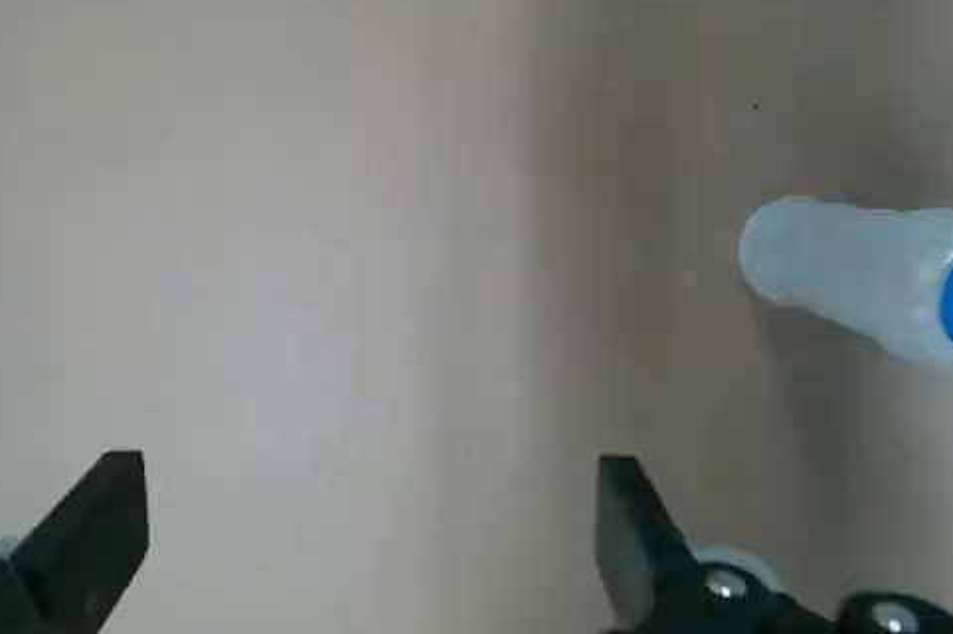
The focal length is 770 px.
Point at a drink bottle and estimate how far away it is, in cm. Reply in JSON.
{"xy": [888, 285], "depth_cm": 42.0}
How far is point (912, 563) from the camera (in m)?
0.623
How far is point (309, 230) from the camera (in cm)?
61.3
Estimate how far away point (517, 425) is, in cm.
62.1
